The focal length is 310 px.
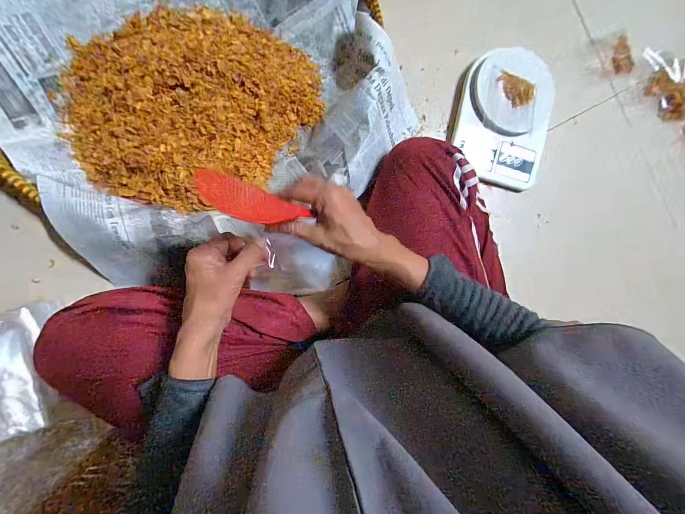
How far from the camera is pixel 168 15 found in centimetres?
45.8

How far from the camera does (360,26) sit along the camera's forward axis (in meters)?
0.446

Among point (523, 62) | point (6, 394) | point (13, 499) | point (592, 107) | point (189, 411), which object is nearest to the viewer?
point (189, 411)

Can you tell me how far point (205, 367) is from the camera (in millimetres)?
305

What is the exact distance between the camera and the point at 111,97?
0.418 m

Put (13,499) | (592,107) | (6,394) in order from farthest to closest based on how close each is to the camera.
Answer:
1. (592,107)
2. (13,499)
3. (6,394)

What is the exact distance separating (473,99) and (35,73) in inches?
25.64

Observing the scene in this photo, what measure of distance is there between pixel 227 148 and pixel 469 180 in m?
0.344

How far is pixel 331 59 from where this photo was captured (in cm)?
50.5

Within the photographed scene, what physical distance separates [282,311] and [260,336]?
0.142ft

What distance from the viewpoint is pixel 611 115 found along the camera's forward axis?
23.79 inches

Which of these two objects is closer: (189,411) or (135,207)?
(189,411)

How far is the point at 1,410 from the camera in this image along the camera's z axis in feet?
1.111

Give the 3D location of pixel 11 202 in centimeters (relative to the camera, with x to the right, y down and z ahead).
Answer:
(-45.7, -7.5, 43.0)

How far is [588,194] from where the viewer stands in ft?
1.973

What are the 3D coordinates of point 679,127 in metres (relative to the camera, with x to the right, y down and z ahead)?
(0.677, -0.261, 0.624)

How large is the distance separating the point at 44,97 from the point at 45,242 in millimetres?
204

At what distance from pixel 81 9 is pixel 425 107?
53.3 centimetres

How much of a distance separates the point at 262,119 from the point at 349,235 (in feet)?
0.914

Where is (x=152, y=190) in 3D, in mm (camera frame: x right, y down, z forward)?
(-267, -93, 436)

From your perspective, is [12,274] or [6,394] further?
[12,274]

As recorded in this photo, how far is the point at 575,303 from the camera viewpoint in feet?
2.094
